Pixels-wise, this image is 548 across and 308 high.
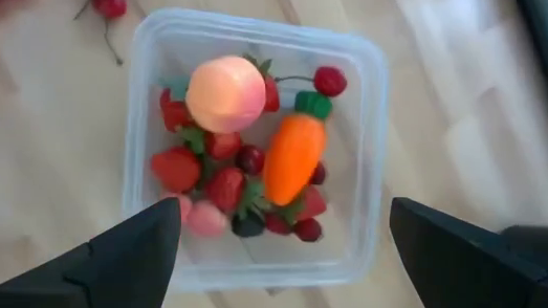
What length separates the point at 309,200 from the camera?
292 mm

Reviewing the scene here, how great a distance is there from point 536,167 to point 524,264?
0.408 m

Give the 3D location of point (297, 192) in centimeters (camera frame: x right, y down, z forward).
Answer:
(1.8, 3.1, 27.3)

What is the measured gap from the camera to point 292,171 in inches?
10.45

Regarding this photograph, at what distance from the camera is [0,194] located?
255 mm

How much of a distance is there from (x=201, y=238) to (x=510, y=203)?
0.340 m

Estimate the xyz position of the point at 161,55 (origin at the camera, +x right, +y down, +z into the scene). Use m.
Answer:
(-0.093, -0.082, 0.279)

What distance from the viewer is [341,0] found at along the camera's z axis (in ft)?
1.044

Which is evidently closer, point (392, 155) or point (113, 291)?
point (113, 291)

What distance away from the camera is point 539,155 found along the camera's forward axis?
389mm

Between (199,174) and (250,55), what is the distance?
113 millimetres

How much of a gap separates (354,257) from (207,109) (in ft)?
0.687

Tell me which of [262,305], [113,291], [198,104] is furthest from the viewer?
[262,305]

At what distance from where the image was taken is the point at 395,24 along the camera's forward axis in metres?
0.334

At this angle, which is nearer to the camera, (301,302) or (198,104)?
(198,104)

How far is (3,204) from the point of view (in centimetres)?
25.7

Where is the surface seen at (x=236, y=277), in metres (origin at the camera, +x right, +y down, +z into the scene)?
(-0.034, 0.109, 0.301)

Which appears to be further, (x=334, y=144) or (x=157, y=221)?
(x=334, y=144)

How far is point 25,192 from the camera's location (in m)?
0.260

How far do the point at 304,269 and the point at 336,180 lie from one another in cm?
8.9

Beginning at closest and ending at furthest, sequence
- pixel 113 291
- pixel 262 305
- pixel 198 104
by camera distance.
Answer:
1. pixel 113 291
2. pixel 198 104
3. pixel 262 305

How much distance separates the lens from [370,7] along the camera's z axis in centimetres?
32.6

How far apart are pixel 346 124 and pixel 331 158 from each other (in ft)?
0.118
